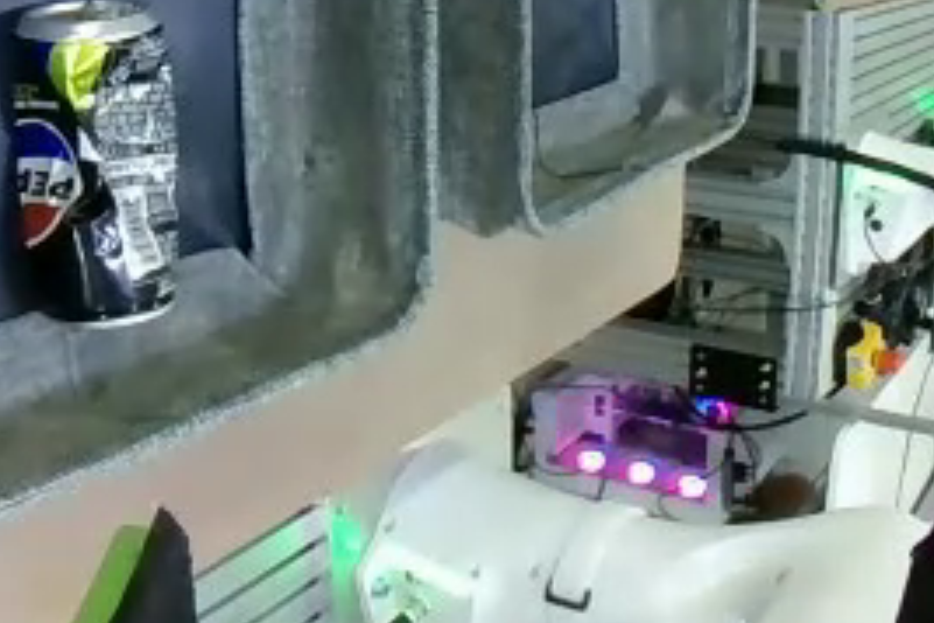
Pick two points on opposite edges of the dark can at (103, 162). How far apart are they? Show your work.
Actual span ≈ 5.9 cm
Edges: (14, 166), (175, 159)
Apparent span = √((175 - 14)² + (166 - 159)²) = 161 px
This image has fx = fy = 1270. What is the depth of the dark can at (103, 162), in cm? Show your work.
Depth = focal length × actual span / apparent span = 1270 × 5.9 / 161 = 46.5 cm
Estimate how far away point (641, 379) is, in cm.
208.3
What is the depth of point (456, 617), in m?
0.90
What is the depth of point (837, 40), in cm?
175.9
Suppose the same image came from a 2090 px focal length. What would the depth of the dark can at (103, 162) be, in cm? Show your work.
Depth = focal length × actual span / apparent span = 2090 × 5.9 / 161 = 76.6 cm
